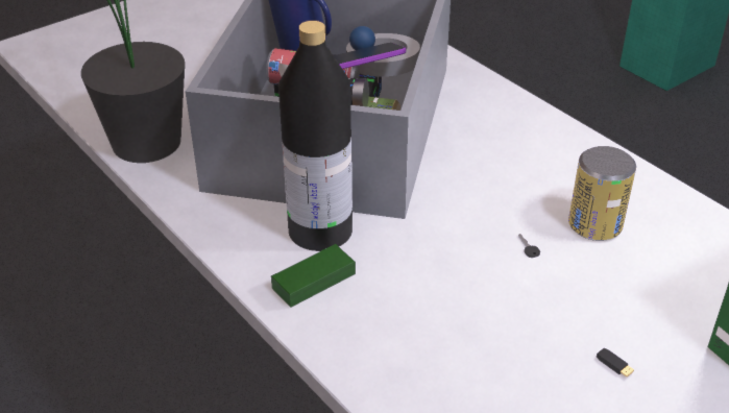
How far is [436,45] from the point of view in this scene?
144.4 centimetres

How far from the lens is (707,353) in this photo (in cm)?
114.8

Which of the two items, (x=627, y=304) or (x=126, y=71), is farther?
(x=126, y=71)

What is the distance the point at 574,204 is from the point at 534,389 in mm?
298

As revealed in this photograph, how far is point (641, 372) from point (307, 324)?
1.314 feet

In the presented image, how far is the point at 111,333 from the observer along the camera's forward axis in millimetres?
2084

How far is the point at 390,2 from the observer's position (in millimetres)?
1572

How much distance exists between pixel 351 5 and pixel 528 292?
613 mm

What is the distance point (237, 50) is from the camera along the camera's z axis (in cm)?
143.8

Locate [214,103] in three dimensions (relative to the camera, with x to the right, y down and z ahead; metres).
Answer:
(-0.199, -0.136, 1.284)

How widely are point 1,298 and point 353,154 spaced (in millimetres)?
1218

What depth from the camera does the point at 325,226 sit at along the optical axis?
1.26 meters

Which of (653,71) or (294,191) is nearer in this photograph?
(294,191)

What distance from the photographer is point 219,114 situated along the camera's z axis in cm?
129.3

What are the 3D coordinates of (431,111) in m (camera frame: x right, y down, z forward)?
(0.103, -0.147, 1.491)

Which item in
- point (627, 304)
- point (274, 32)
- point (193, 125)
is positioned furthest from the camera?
point (274, 32)

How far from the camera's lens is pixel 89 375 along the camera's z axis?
6.531 ft

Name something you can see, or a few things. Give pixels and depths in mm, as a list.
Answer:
- block (313, 275): 1218 mm
- mug (295, 5): 1502 mm
- can (602, 193): 1249 mm
- plug (614, 362): 1126 mm
